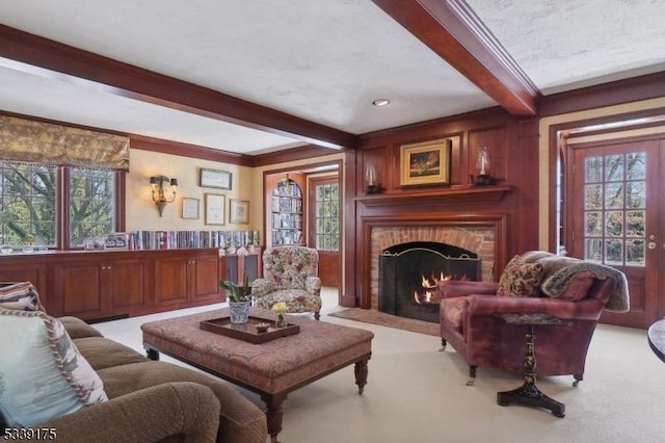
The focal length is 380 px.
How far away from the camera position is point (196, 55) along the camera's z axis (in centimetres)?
290

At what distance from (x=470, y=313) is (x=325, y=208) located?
5.10 meters

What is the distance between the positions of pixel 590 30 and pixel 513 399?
2.52 meters

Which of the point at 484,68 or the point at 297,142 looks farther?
the point at 297,142

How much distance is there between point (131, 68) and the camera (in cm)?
305

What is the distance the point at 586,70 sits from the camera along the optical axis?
10.7 feet

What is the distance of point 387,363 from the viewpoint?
3.20 m

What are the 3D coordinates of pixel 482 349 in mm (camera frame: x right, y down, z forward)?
(1085, 927, 2752)

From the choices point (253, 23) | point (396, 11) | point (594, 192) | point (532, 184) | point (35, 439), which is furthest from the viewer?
point (594, 192)

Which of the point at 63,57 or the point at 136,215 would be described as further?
the point at 136,215

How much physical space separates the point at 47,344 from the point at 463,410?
2.25 metres

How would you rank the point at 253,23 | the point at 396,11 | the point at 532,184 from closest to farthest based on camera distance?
the point at 396,11 → the point at 253,23 → the point at 532,184

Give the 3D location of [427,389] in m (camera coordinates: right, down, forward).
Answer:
(0.67, 1.18, 2.69)

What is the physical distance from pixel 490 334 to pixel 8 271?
4.62 metres

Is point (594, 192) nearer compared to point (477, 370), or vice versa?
point (477, 370)

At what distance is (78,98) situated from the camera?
3814mm

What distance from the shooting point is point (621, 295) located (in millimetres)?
2490

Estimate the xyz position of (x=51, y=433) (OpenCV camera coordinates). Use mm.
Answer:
(-733, 552, 994)

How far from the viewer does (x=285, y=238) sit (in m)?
7.46

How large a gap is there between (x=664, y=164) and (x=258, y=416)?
16.2 feet

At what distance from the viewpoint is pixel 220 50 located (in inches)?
111

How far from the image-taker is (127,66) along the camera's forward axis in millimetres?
3020

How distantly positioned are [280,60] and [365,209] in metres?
2.72
